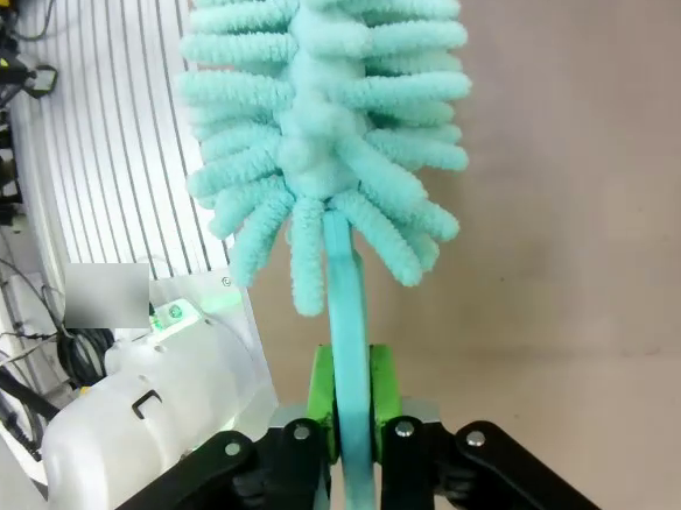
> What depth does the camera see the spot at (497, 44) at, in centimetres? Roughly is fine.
It's 22 centimetres away.
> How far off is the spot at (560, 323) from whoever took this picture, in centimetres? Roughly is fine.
Estimated at 25 centimetres.
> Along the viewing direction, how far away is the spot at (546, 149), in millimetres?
I'd say 226 millimetres.
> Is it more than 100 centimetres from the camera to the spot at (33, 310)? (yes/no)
no
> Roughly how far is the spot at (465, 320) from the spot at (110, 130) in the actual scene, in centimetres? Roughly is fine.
Estimated: 49 centimetres.
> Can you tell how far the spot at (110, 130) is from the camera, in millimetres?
It's about 486 millimetres away.
